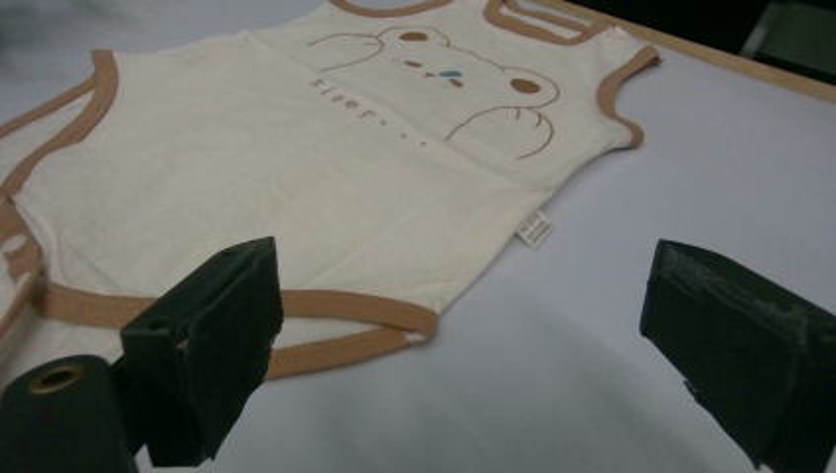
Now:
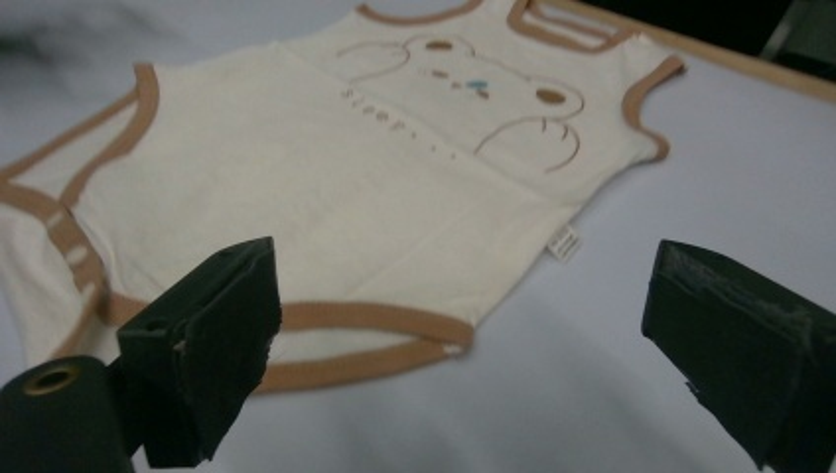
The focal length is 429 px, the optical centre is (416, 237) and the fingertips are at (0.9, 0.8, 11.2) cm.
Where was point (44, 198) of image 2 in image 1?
out of view
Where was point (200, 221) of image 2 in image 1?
[152, 209]
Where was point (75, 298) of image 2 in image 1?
[8, 288]
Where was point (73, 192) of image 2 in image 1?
[17, 179]
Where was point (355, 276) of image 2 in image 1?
[315, 264]
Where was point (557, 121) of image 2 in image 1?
[531, 109]
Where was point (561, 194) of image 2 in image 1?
[533, 180]
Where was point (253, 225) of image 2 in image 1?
[209, 213]
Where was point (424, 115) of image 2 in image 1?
[395, 103]
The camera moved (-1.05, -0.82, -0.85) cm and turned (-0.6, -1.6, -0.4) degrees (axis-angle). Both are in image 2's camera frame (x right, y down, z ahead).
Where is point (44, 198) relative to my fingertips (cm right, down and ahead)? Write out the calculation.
Match in image 1: out of view, so can't triangulate
Depth: about 21.5 cm
Right of the camera: about -18.8 cm
Down from the camera: about -2.0 cm
From the fingertips = (right, down, depth) - fingertips = (-18.8, -2.0, 21.5) - (0.9, 0.8, 11.2) = (-19.7, -2.8, 10.3) cm
Between the fingers? no
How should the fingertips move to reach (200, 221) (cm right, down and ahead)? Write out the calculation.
Match in image 1: (152, 209)
Lens distortion: small
Without the rotation = (152, 209) rotated by (0.6, 1.6, 0.4) degrees = (168, 203)
Parallax in x = 168 - 200 = -32 px
Pixels from centre = 168 - 416 = -248 px
Depth = (focal length * move right - pixels from centre * move ahead) / parallax = (429 * (-1.05) - (-248) * (-0.85)) / (-32) = (-450.45 - 210.8) / (-32) = -661.25 / (-32) = 20.7 cm
Right of the camera = (x - centre x) * depth / focal length = (200 - 416) * 20.7 / 429 = -10.4 cm
Down from the camera = (y - centre y) * depth / focal length = (221 - 237) * 20.7 / 429 = -0.8 cm
From the fingertips = (right, down, depth) - fingertips = (-10.4, -0.8, 20.7) - (0.9, 0.8, 11.2) = (-11.3, -1.6, 9.5) cm
Between the fingers? no
